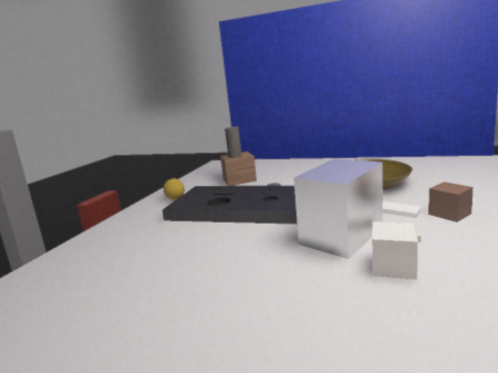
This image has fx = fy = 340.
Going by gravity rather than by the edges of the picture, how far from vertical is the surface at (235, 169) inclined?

approximately 0°

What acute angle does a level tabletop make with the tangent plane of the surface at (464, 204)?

approximately 90°

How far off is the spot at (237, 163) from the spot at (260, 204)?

approximately 19 cm

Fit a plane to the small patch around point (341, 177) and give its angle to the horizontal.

approximately 0°

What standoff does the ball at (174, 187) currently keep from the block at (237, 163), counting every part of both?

approximately 9 cm

